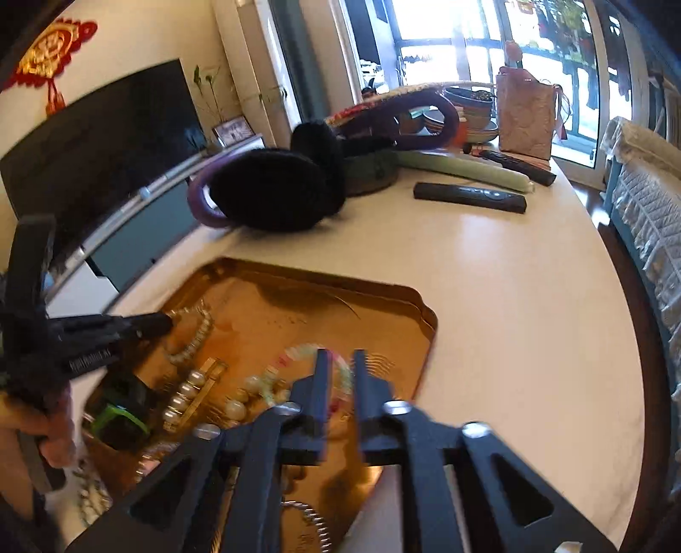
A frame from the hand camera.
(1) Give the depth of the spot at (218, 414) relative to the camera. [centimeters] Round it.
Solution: 15 centimeters
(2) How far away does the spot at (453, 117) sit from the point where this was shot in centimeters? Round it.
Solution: 32 centimeters
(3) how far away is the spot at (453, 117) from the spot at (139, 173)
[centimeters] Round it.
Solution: 134 centimeters
